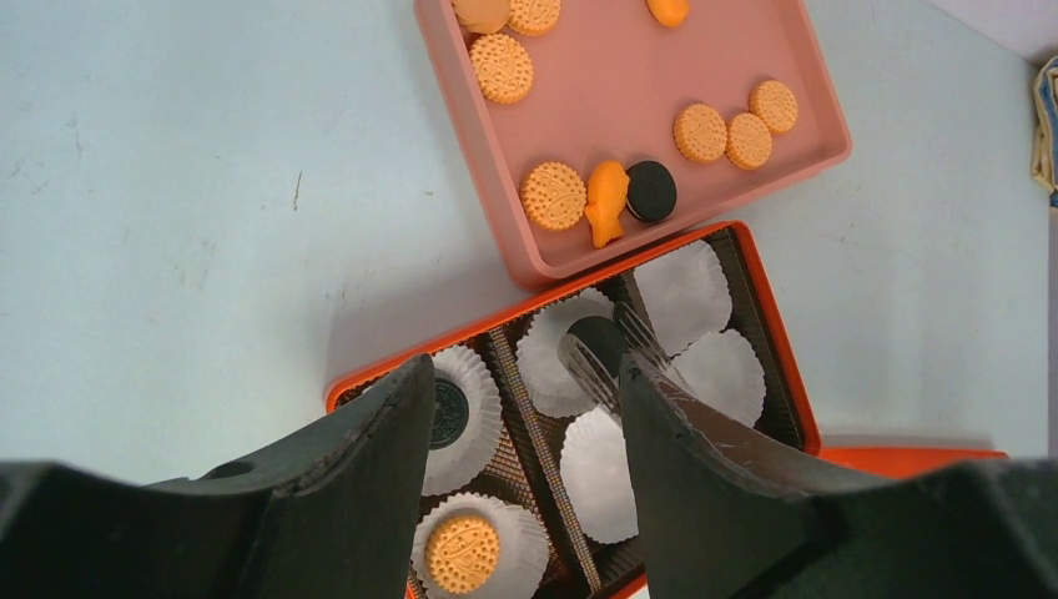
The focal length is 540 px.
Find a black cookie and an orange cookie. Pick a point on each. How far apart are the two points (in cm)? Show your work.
Black cookie: at (651, 186), depth ≈ 40.5 cm
Orange cookie: at (500, 61), depth ≈ 36.9 cm
Gap in the image plane ≈ 13.7 cm
Depth gap = 40.5 - 36.9 = 3.6 cm
Total distance = √(gap in the image plane² + depth gap²) = √(13.7² + 3.6²) = 14.2 cm
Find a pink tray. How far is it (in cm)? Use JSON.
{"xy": [623, 69], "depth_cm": 42.0}
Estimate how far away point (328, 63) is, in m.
0.350
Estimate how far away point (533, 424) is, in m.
0.355
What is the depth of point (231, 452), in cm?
31.3
